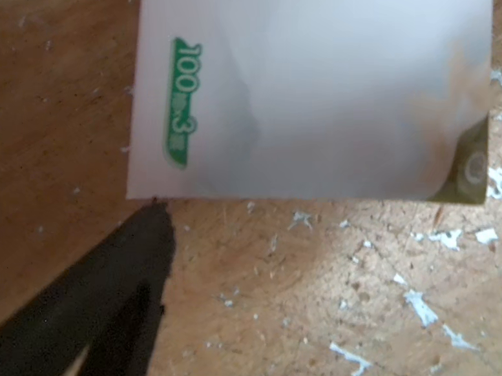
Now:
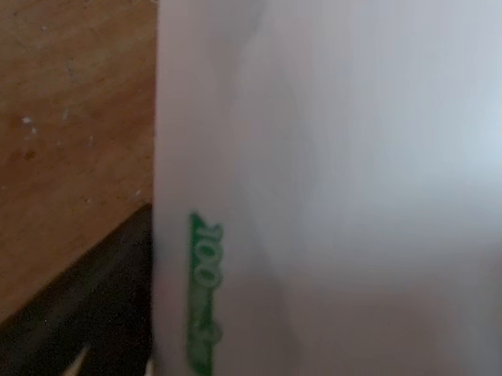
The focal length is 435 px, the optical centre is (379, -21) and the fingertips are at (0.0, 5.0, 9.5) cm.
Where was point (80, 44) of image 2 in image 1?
out of view
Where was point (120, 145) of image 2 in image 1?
[79, 48]
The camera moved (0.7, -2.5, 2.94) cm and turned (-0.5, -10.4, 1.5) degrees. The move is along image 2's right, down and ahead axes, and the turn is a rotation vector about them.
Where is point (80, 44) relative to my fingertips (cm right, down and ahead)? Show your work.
In image 1: out of view, so can't triangulate
Estimated depth ≈ 13.8 cm
Right of the camera = (x − centre x) × depth / focal length = (80 − 379) × 13.8 / 435 = -9.5 cm
Down from the camera = (y − centre y) × depth / focal length = (44 − (-21)) × 13.8 / 435 = 2.1 cm
Offset = (right, down, depth) − fingertips = (-9.5, 2.1, 13.8) − (0.0, 5.0, 9.5) = (-9.5, -2.9, 4.3) cm
If I closed now, would that point be between the fingertips? no
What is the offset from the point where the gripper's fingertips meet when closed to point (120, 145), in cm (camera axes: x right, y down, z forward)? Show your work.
In image 1: (79, 48)
Lens distortion: small
Corrected for the turn = (79, 48) rotated by (0.5, 10.4, -1.5) degrees = (185, 44)
Disparity in y = 44 − 145 = -101 px
Pixels from centre = 44 − (-21) = 65 px
Depth = (focal length × move down − pixels from centre × move ahead) / disparity = (435 × (-2.5) − 65 × 2.94) / (-101) = (-1087.5 − 191.1) / (-101) = -1278.6 / (-101) = 12.7 cm
Right of the camera ≈ -7.6 cm
Down from the camera ≈ 4.6 cm
Offset = (right, down, depth) − fingertips = (-7.6, 4.6, 12.7) − (0.0, 5.0, 9.5) = (-7.6, -0.4, 3.2) cm
If I closed now, would that point be between the fingertips? no
